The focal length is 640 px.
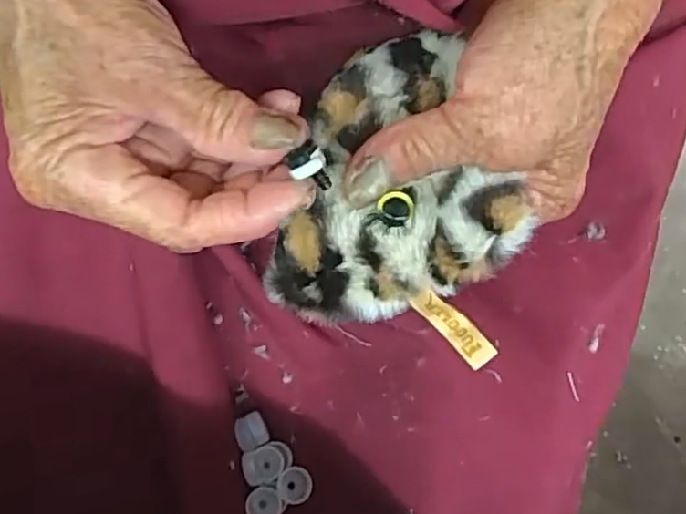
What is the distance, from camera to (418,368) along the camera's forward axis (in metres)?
0.27

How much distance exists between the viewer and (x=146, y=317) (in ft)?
0.99

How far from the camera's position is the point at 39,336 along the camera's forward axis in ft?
1.00

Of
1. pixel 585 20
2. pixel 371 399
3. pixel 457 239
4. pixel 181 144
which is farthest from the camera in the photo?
pixel 371 399

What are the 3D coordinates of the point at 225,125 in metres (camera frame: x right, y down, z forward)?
(-0.037, -0.042, 0.205)

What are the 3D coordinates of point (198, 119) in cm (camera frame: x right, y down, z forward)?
(-4.5, -4.3, 20.3)

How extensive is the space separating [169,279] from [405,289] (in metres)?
0.13

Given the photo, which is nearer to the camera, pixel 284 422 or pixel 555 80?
pixel 555 80

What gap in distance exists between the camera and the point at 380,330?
29.4 centimetres

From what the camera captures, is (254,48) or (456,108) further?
(254,48)

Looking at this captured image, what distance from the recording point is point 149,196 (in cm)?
19.8

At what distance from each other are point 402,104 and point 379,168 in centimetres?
2.9

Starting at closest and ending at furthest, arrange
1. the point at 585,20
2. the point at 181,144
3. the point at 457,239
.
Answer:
1. the point at 585,20
2. the point at 457,239
3. the point at 181,144

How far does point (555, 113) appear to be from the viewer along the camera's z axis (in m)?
0.19

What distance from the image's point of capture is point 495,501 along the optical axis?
0.828 ft

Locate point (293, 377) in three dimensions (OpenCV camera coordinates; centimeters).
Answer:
(-2.5, 6.1, 32.1)

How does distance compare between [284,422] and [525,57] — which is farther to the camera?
[284,422]

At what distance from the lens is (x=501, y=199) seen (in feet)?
0.66

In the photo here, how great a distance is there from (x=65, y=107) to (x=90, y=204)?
0.096 ft

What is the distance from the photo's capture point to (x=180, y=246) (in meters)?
0.20

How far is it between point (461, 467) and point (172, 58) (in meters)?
0.19

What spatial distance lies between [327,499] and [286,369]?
6.6 centimetres

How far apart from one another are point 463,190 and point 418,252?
0.03 meters
